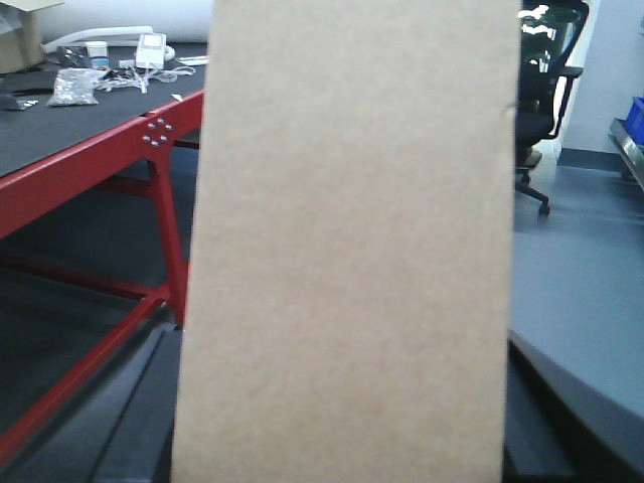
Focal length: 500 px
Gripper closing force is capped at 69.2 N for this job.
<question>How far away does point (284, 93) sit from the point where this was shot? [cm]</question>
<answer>approx. 7.7 centimetres</answer>
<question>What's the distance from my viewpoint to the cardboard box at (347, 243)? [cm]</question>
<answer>approx. 7.8 centimetres</answer>
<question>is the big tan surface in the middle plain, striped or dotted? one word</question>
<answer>Plain</answer>
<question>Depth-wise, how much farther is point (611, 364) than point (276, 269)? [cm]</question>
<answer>approx. 137.5 centimetres</answer>
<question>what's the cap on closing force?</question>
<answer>69.2 N</answer>
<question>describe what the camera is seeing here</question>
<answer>A plain tan cardboard-like panel held up close fills the middle of the view, with a red-framed workbench on the left, an office chair behind and a grey floor.</answer>
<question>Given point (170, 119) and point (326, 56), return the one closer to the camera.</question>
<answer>point (326, 56)</answer>
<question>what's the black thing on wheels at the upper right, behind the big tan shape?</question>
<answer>an office chair</answer>
